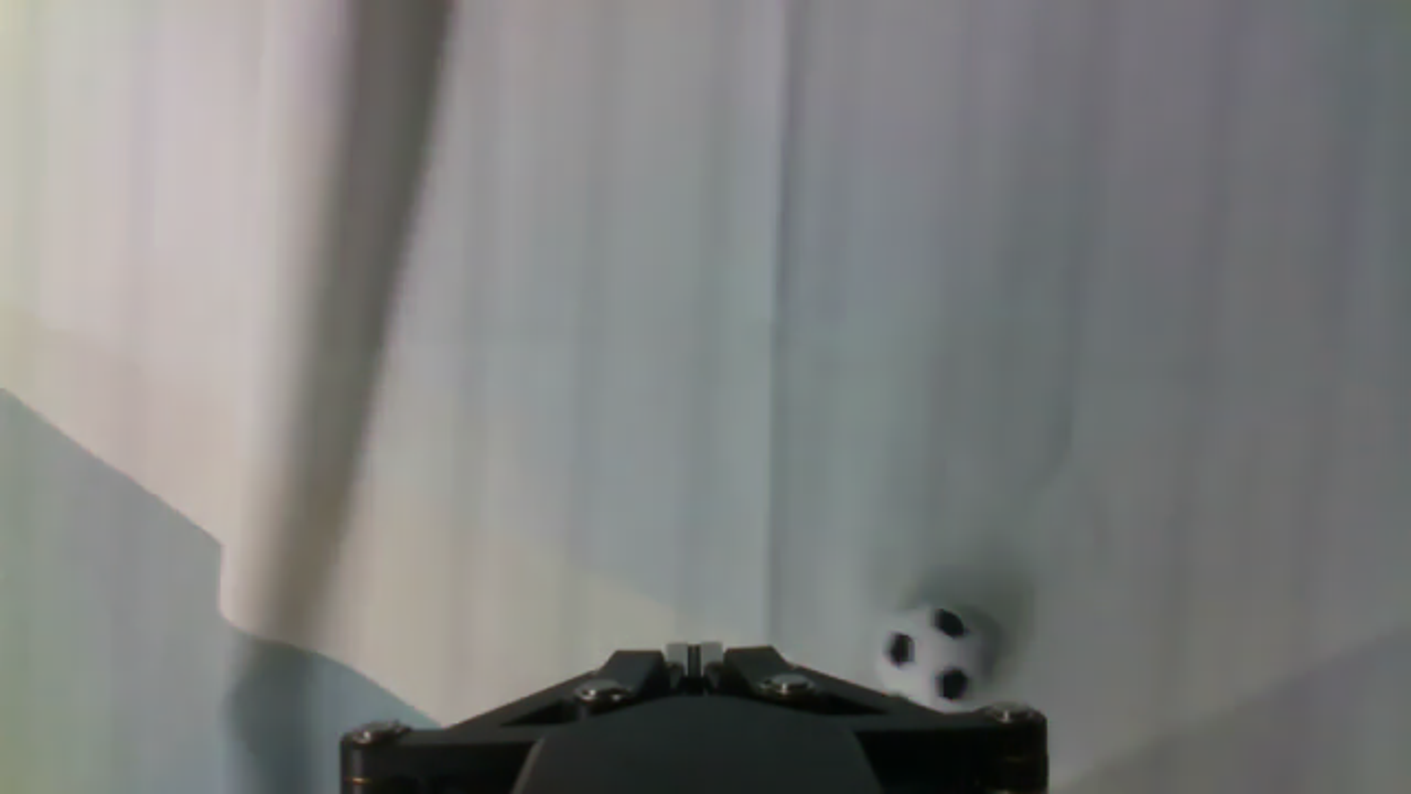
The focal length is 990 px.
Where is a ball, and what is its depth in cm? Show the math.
Position in the image: (933, 653)
Edge pixels: (879, 640), (990, 667)
Apparent span = √((990 − 879)² + (667 − 640)²) = 114 px
Real span ≈ 3.4 cm
Distance from the camera = focal length × real span / apparent span = 990 × 3.4 / 114 = 29.5 cm
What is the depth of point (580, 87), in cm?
32.9
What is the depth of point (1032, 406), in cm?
32.5
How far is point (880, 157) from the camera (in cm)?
32.4
